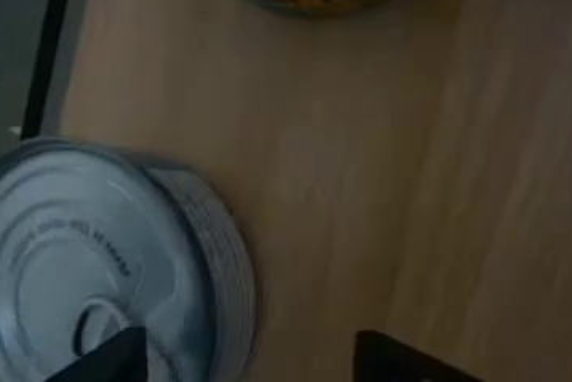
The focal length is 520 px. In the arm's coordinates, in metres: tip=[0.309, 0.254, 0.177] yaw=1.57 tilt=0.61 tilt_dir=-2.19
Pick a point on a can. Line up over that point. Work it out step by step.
Can: at (98, 250)
Where the gripper would land: (302, 339)
Gap right in the image ≈ -0.037 m
Gap up in the image ≈ 0.022 m
Image right, in the arm's axes = (cos(yaw), sin(yaw)) = (cos(1.57), sin(1.57)) = (0.001, 1.000)
Image up, in the arm's axes = (-sin(yaw), cos(yaw)) = (-1.000, 0.001)
Move = gap right * image right + gap up * image up = -0.037 * (0.001, 1.000) + 0.022 * (-1.000, 0.001) = (-0.022, -0.037) m
Target = tip + move = (0.309, 0.254) + (-0.022, -0.037) = (0.287, 0.217) m
Length of the move = sqrt((-0.022)^2 + (-0.037)^2) = 0.043 m
Already lined up (within 0.02 m)? 0.043 >= 0.02, so no
